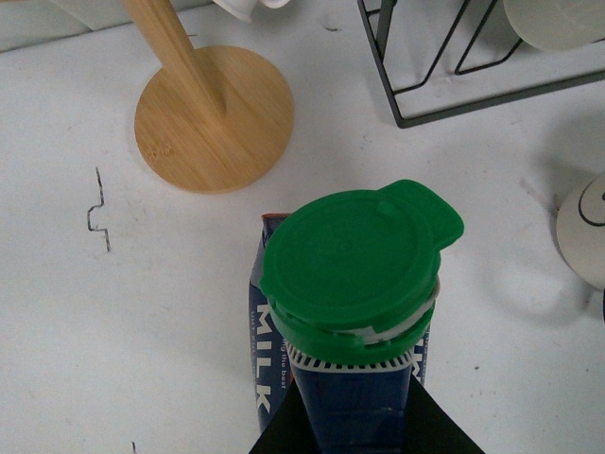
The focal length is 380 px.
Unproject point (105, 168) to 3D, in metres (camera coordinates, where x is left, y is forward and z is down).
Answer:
(0.161, 0.305, -0.052)

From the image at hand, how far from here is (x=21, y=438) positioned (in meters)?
0.264

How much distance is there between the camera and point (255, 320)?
13.5 cm

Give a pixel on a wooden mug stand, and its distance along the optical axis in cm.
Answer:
(214, 119), 28.1 cm

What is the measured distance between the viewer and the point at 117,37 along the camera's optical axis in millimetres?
331

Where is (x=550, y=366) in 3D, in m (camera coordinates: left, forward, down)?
(-0.168, 0.254, 0.091)

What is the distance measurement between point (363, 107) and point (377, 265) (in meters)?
0.266

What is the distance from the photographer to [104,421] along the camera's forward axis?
0.264 m

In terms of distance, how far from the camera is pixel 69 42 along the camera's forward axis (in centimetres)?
33.3

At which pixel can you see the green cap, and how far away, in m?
(355, 255), 0.064 m

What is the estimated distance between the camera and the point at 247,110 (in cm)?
29.4

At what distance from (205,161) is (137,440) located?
20.5 centimetres

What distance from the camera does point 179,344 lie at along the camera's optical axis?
0.893ft

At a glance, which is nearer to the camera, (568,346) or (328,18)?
(568,346)

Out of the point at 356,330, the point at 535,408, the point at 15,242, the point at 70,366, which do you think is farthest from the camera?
the point at 15,242

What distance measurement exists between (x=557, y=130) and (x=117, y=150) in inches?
13.80

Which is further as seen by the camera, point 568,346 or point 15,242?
point 15,242

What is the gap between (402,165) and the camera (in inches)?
11.45

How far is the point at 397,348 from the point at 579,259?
0.251 m
